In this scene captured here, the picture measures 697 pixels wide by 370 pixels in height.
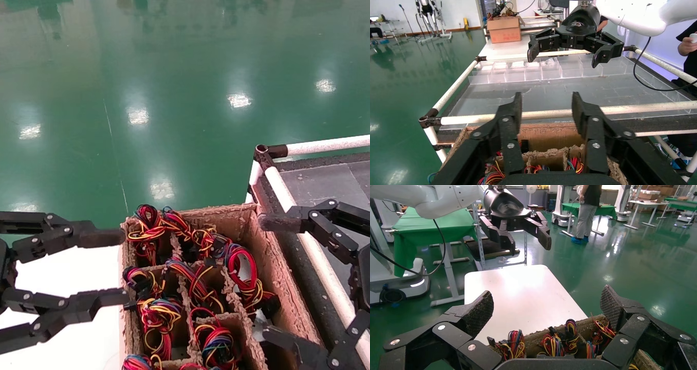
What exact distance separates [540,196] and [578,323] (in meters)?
5.742

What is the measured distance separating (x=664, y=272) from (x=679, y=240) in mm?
2018

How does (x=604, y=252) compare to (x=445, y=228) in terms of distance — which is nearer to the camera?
(x=445, y=228)

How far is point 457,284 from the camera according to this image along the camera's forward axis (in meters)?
2.119

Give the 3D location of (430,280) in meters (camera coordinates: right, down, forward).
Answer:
(-1.378, 0.013, 2.224)

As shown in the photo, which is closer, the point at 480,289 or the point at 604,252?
the point at 480,289

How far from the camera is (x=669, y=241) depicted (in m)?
3.772

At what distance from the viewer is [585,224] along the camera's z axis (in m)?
3.252

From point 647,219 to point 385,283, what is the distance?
6793mm

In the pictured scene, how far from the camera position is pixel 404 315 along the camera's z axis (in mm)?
1689

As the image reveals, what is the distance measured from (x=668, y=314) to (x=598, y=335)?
185.4cm

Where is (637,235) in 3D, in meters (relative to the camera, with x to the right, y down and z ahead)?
(2.496, -1.063, 4.054)

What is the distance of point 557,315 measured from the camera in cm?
82.3

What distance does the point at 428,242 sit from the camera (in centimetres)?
139.1

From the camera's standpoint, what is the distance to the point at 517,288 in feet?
3.301

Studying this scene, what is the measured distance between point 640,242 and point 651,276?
151.8 cm

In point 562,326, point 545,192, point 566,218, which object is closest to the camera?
point 562,326

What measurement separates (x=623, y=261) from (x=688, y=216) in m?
4.955

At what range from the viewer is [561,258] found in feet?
9.304

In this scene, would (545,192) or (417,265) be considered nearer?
(417,265)

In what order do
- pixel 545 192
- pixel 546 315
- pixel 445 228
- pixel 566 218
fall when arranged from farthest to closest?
pixel 545 192 → pixel 566 218 → pixel 445 228 → pixel 546 315

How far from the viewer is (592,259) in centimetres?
284.3

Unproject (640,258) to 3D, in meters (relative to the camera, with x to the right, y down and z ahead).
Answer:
(1.880, -0.366, 2.966)
